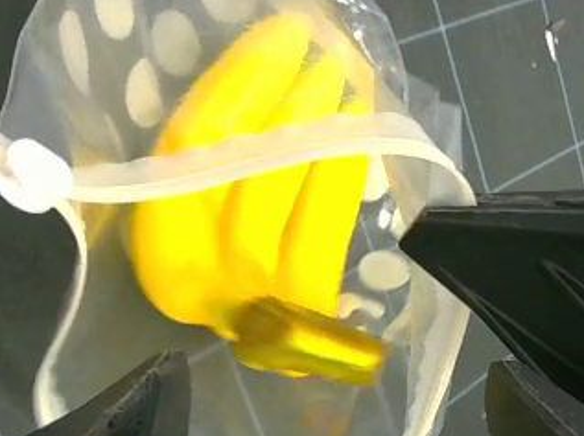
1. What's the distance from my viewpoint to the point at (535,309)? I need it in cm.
17.8
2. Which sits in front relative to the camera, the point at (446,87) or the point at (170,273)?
point at (170,273)
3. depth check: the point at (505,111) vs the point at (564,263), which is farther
point at (505,111)
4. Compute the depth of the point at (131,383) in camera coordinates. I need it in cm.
12.1
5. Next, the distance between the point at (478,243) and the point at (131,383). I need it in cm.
9.5
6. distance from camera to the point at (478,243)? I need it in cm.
17.7
